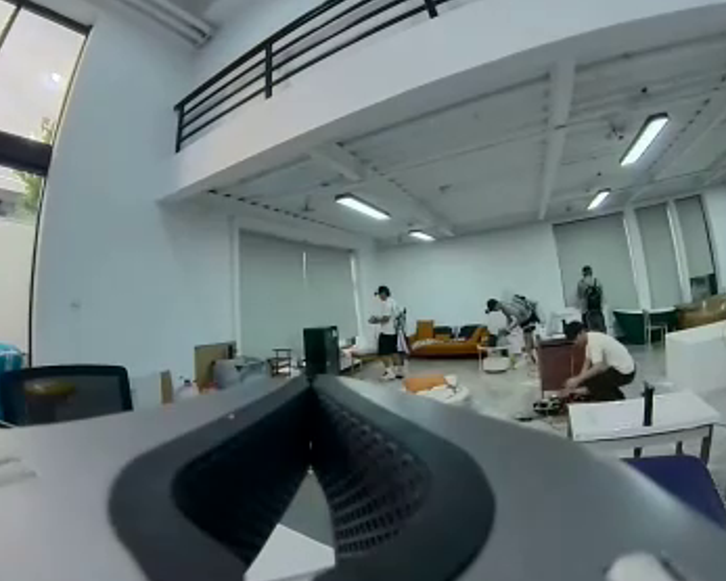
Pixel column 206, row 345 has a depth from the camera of 136in.
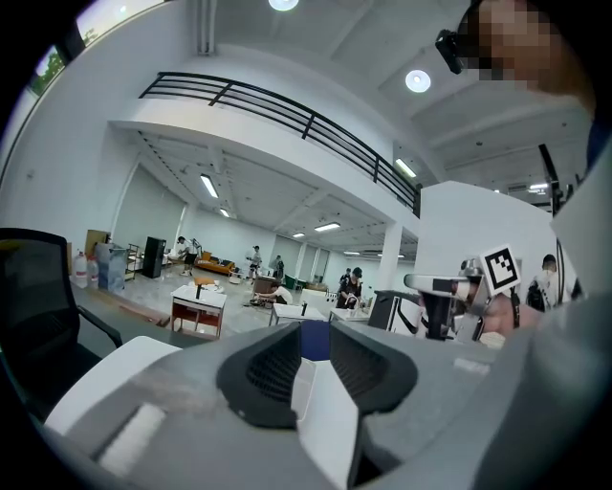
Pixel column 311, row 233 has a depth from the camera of 186in.
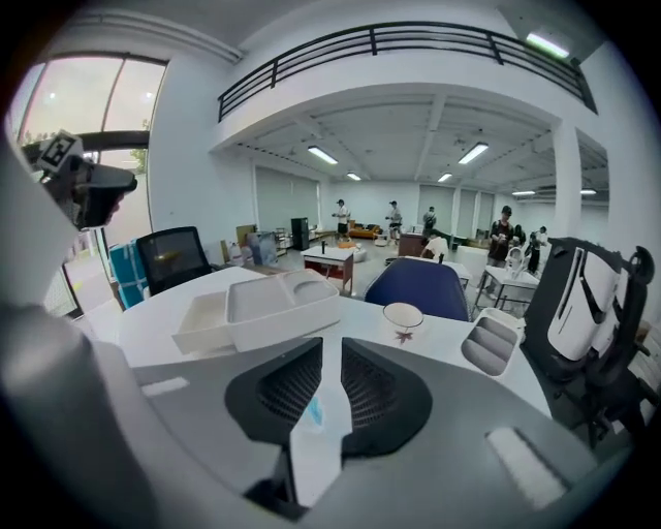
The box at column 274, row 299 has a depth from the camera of 13in.
